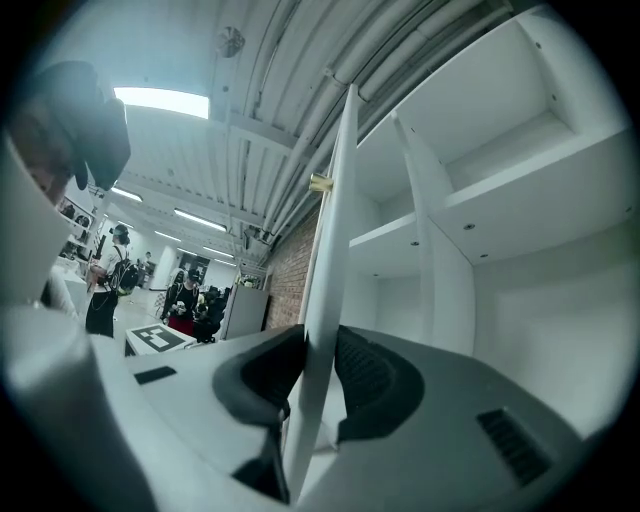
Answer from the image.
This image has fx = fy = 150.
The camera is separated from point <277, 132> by 113 centimeters.
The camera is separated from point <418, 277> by 34 centimeters.
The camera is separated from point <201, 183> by 200 centimeters.
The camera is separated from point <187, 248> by 382 centimeters.
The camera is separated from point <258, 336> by 8 centimeters.
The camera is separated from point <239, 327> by 185 centimeters.
